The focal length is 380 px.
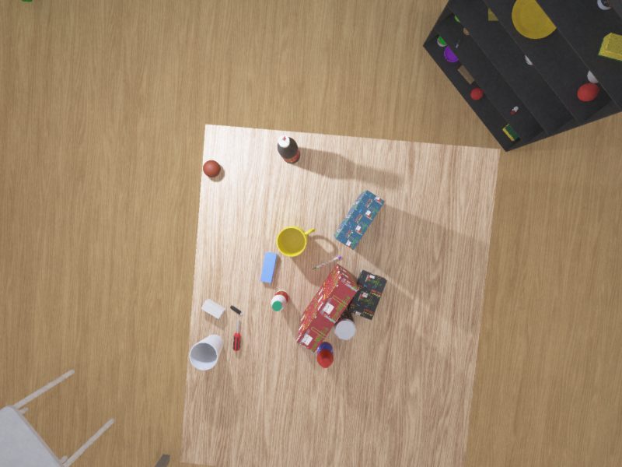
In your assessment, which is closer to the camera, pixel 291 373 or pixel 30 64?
pixel 291 373

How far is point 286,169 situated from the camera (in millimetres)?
1247

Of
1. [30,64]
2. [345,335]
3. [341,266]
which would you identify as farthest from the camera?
[30,64]

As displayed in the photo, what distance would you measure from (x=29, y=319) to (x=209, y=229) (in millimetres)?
1759

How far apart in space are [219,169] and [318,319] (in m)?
0.584

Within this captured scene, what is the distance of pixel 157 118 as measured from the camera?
2.178 metres

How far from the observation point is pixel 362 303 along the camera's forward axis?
1.197 m

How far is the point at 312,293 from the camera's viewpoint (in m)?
1.263

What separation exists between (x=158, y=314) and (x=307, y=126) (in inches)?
55.40

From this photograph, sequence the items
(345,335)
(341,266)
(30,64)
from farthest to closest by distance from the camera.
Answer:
(30,64) → (341,266) → (345,335)

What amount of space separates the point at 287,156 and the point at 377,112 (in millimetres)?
1214

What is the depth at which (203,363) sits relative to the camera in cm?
120.4

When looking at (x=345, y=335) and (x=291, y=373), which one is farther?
(x=291, y=373)

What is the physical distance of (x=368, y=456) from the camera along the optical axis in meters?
1.283

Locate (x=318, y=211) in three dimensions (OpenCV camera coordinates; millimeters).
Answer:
(24, -73, 1250)

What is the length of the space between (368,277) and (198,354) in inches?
23.75

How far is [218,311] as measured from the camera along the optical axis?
1.243 meters

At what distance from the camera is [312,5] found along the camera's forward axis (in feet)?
6.947

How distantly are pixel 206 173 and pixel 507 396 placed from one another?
209.8cm

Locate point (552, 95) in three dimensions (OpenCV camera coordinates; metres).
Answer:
(1.083, -0.619, 1.692)

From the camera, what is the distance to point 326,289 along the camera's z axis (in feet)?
3.533

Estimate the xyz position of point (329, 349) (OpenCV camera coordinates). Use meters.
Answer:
(0.059, 0.370, 1.209)
